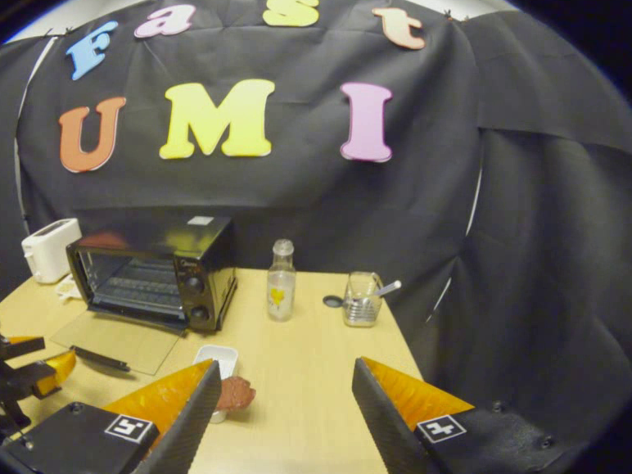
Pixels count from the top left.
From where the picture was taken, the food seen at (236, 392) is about 0.261 meters away.
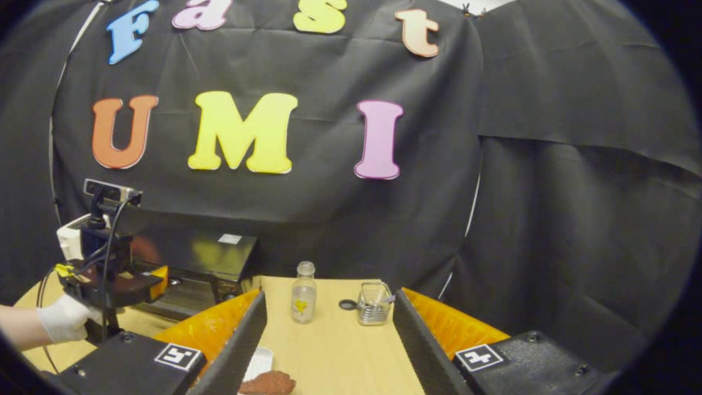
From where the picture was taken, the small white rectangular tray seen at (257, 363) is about 0.351 meters away.
